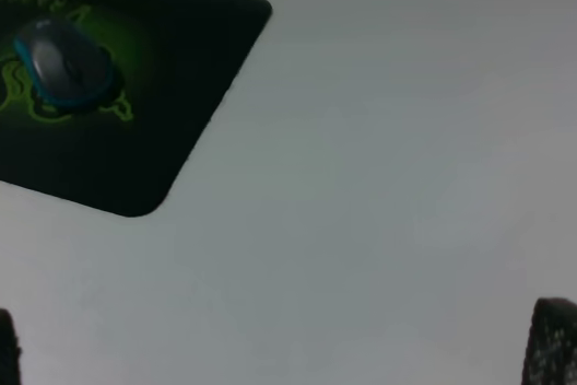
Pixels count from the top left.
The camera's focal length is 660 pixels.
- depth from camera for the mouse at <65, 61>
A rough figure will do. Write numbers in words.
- forty-nine centimetres
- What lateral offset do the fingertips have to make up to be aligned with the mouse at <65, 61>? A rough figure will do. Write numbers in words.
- left fourteen centimetres
